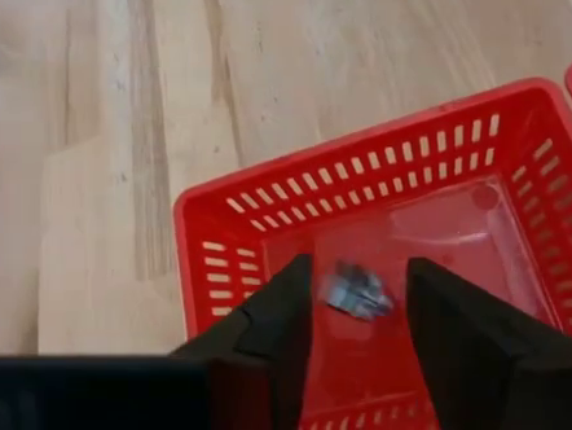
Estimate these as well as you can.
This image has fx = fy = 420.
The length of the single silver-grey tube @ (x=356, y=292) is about 3.2 centimetres.
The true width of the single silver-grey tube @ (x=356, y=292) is 2.2 centimetres.
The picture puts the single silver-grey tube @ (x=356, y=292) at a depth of 19.0 centimetres.
